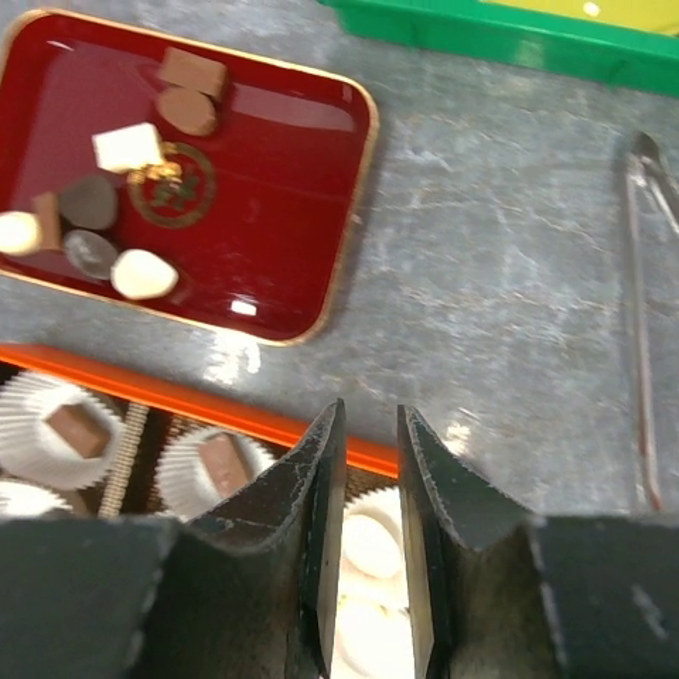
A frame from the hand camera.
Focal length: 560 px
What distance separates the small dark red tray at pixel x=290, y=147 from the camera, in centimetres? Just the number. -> 35.0
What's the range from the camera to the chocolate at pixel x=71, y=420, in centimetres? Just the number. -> 33.2
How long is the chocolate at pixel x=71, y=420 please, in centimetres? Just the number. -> 3.8
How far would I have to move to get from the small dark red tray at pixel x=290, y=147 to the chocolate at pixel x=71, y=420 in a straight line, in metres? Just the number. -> 0.215
